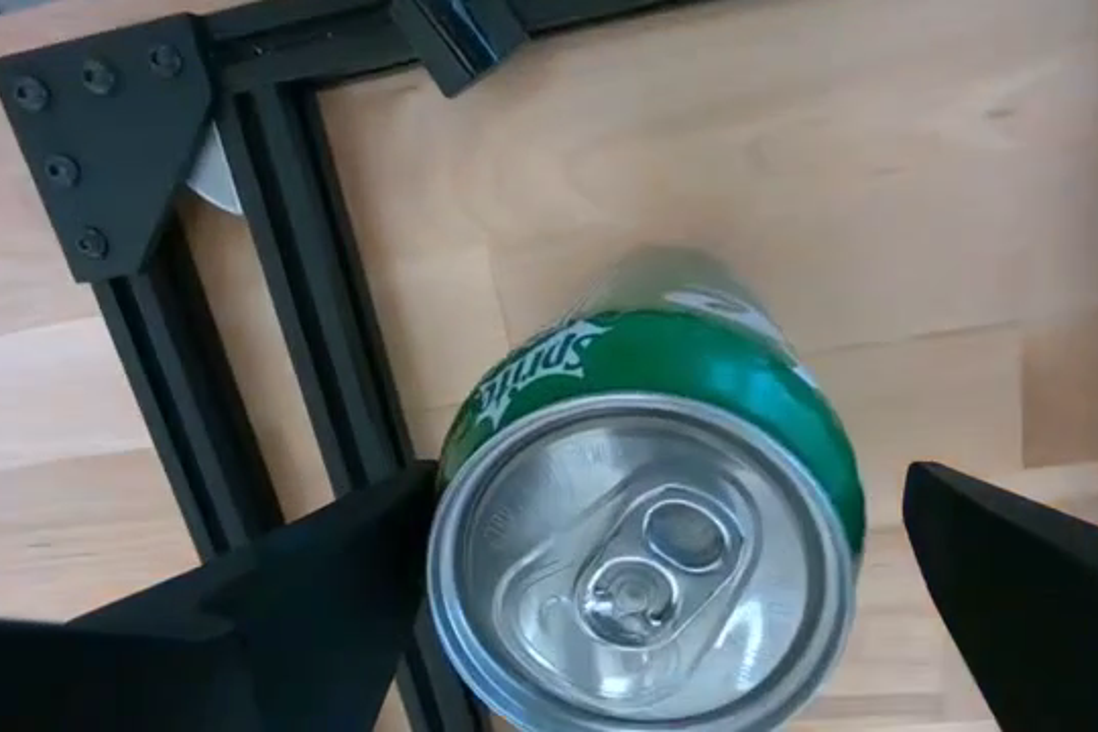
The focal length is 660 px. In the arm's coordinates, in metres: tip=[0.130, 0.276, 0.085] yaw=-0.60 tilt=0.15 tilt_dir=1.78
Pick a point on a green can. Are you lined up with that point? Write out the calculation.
Green can: at (645, 539)
Where the gripper would land: (670, 487)
Gap right in the image ≈ -0.003 m
Gap up in the image ≈ 0.004 m
Image right, in the arm's axes = (cos(yaw), sin(yaw)) = (cos(-0.60), sin(-0.60)) = (0.825, -0.565)
Image up, in the arm's axes = (-sin(yaw), cos(yaw)) = (0.565, 0.825)
Move = gap right × image right + gap up × image up = -0.003 × (0.825, -0.565) + 0.004 × (0.565, 0.825) = (0.000, 0.005) m
Target = tip + move = (0.130, 0.276) + (0.000, 0.005) = (0.130, 0.281) m
Distance to move = √(0.000² + 0.005²) = 0.005 m
Lined up (within 0.02 m)? 0.005 < 0.02, so yes
